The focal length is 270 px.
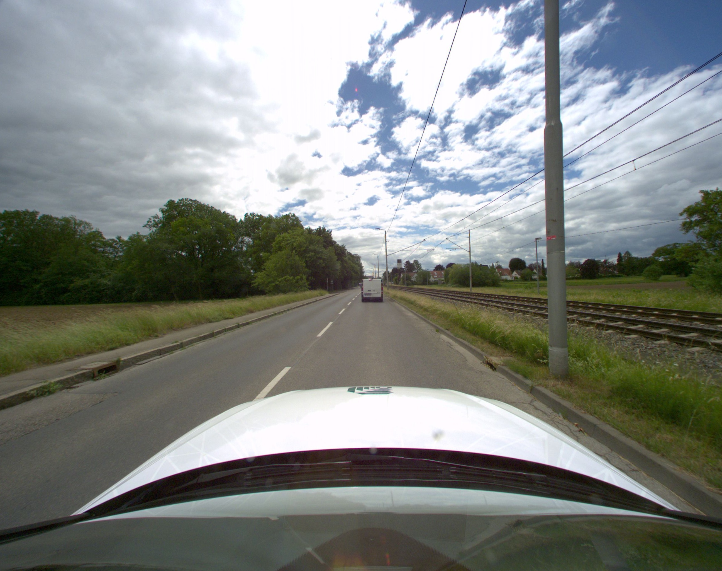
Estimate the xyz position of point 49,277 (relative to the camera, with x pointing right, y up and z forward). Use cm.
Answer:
(-7019, 137, 6000)

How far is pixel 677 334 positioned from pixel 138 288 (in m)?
82.0

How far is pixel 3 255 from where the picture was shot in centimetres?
6113

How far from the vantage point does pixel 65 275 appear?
209 feet

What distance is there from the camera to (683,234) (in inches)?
839

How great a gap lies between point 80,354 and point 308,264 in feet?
156

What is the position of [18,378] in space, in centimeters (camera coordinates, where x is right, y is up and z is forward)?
(-613, -164, 476)

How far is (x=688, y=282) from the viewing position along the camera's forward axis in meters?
21.0

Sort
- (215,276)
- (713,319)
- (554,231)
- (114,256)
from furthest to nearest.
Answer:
(114,256) → (215,276) → (713,319) → (554,231)

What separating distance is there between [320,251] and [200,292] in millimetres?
34331

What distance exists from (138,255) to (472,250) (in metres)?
62.7

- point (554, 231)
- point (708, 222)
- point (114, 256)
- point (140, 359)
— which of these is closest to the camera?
point (554, 231)

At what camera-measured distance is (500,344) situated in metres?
5.80

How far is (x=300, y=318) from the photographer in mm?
12690

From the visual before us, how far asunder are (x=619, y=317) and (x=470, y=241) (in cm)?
2912

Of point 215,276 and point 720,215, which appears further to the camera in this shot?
point 215,276

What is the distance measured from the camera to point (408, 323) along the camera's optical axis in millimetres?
10242

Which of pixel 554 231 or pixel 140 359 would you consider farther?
pixel 140 359

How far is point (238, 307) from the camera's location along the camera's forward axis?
49.9 ft

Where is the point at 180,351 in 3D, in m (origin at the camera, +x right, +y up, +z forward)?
(-4.78, -1.72, 6.95)

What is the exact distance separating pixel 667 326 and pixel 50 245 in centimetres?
10215

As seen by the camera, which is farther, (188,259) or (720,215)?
(188,259)

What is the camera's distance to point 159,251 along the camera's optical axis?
177 feet
